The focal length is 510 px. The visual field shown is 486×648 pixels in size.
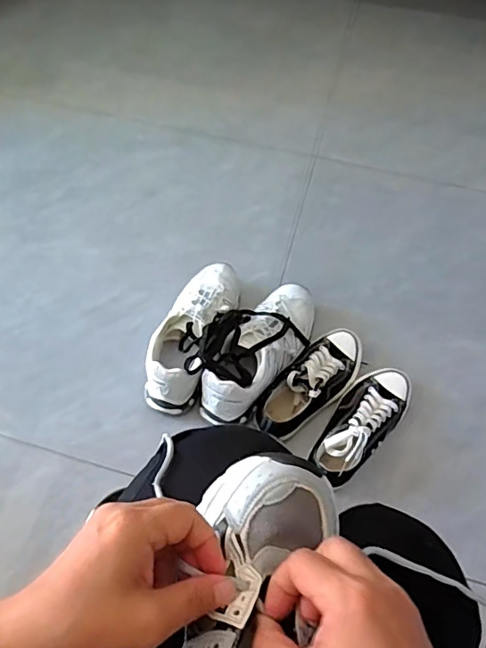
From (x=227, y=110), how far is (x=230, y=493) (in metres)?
1.12

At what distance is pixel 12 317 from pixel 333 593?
2.703ft

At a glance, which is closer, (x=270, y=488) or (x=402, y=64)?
(x=270, y=488)

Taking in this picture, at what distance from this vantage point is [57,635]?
8.81 inches

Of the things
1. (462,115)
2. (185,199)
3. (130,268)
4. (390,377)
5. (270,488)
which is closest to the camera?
(270,488)

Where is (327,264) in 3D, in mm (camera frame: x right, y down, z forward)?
(164, -115, 1032)

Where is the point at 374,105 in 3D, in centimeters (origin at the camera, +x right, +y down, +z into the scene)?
(30.7, -51.5, 128.5)

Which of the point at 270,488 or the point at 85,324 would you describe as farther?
the point at 85,324

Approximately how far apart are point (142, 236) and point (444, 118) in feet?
2.54

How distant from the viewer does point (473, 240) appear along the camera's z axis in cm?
110.1

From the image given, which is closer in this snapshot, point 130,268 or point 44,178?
point 130,268

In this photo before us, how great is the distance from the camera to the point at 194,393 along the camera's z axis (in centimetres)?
83.6

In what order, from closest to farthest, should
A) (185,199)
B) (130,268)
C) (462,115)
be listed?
(130,268), (185,199), (462,115)

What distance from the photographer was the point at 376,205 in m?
1.13

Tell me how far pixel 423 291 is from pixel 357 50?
74.3cm

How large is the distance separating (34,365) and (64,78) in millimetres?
921

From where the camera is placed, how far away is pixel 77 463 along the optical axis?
2.578 feet

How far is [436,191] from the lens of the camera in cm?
116.8

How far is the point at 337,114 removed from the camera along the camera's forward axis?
1.27m

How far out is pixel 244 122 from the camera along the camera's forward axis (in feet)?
4.04

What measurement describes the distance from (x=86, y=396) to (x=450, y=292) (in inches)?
27.88

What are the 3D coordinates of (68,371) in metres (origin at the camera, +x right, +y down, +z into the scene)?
(-0.306, 0.083, 0.865)

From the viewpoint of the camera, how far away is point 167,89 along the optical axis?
1.33 m
